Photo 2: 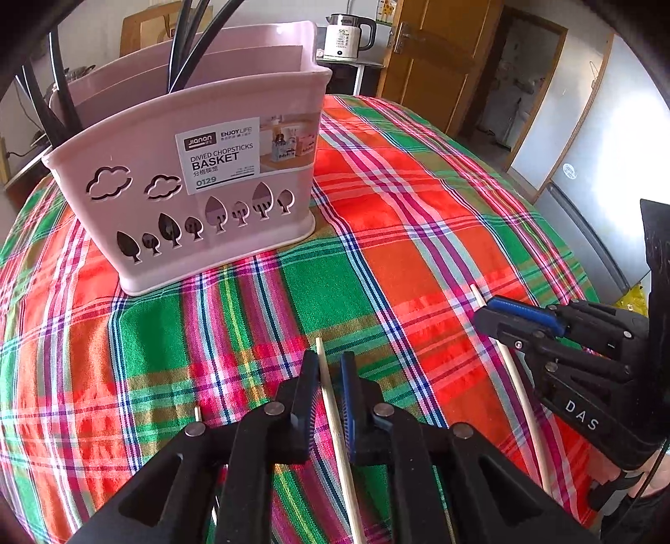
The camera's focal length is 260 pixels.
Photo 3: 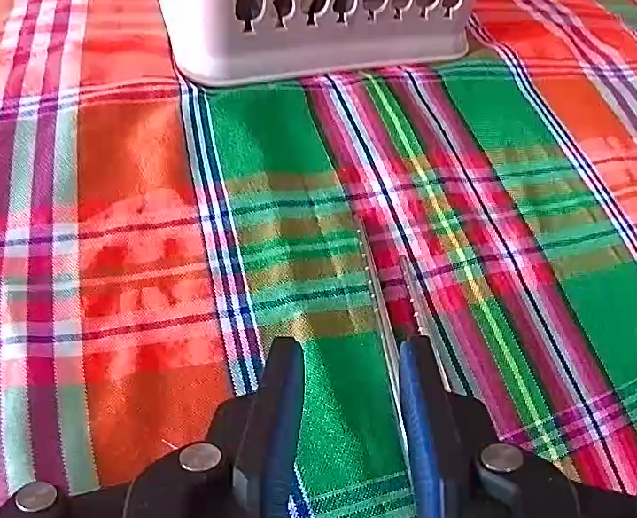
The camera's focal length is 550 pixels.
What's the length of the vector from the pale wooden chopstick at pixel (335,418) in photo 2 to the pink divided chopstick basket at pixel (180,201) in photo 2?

Looks like 13.1 cm.

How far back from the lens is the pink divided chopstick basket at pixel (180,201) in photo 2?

The camera is 10.7 cm from the pink divided chopstick basket at pixel (180,201) in photo 2.

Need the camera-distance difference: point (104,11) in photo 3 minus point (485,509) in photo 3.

16.1 cm more distance.

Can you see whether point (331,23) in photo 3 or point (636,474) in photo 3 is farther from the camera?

Looks like point (331,23) in photo 3.

